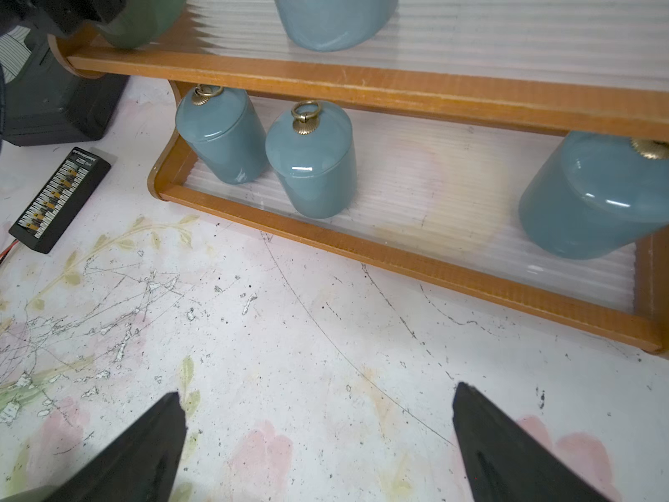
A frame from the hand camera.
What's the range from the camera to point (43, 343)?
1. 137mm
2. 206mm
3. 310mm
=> 3
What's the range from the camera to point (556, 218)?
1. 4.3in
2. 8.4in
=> 2
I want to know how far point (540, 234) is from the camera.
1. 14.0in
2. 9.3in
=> 2
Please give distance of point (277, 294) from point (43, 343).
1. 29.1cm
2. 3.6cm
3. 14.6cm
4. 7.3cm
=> 1
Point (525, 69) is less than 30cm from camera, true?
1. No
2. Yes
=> 2
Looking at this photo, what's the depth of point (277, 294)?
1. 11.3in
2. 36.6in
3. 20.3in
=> 1
